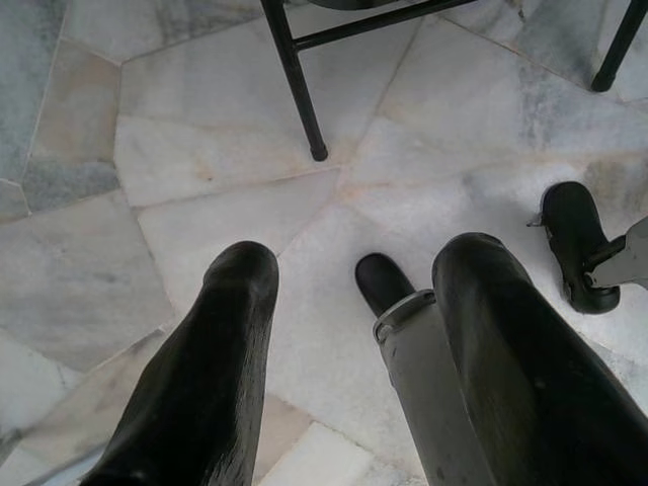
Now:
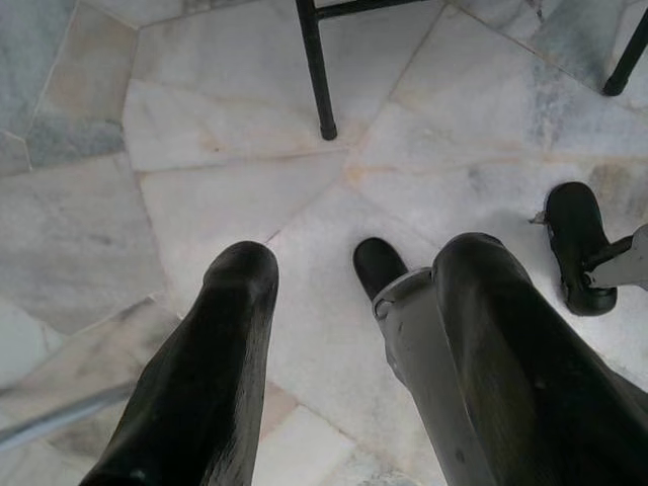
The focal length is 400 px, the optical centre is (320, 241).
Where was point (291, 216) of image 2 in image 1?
[289, 238]
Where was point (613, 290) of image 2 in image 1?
[614, 289]
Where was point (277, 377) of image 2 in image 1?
[290, 395]
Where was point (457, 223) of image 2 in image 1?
[455, 231]
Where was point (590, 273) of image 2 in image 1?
[591, 274]
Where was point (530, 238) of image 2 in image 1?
[528, 241]
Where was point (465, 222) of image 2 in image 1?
[462, 230]
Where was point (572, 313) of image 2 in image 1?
[576, 312]
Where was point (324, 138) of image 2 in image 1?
[315, 159]
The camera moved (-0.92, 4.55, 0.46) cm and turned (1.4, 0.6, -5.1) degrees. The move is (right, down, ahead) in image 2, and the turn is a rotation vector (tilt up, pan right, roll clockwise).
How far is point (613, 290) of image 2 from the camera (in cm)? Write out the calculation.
In image 1: (614, 289)
Lens distortion: too large to triangulate
Depth: about 51.3 cm
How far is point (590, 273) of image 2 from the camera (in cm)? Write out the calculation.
In image 1: (591, 274)
Lens distortion: too large to triangulate
Depth: about 51.6 cm
